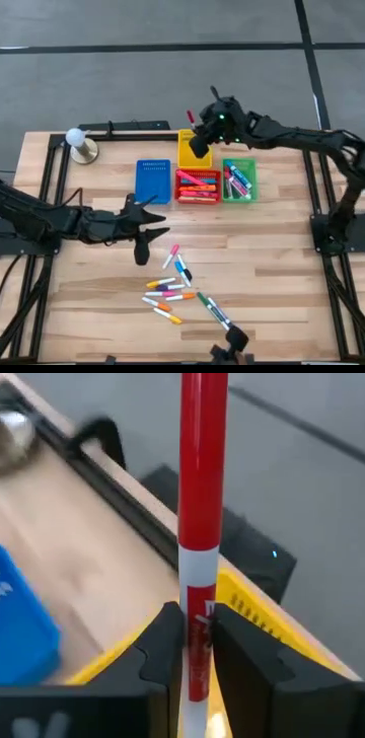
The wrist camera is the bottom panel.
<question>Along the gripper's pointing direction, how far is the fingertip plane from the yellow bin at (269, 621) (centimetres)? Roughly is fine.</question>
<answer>10</answer>
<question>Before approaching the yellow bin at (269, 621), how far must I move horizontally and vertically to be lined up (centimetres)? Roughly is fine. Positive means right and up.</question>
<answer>+6, -7</answer>
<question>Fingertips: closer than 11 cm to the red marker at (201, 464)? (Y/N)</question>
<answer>Y</answer>
